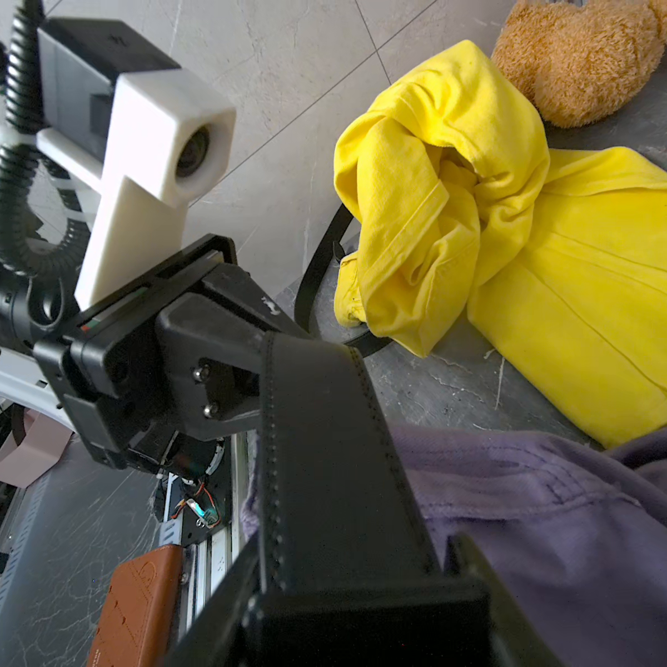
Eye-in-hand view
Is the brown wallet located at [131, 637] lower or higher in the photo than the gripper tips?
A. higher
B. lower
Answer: B. lower
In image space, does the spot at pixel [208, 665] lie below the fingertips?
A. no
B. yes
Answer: B. yes
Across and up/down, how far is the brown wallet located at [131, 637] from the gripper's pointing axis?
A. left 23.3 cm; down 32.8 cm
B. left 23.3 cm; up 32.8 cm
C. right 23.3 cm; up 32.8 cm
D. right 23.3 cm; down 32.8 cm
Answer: A. left 23.3 cm; down 32.8 cm
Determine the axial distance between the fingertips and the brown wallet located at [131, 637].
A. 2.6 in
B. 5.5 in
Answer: B. 5.5 in
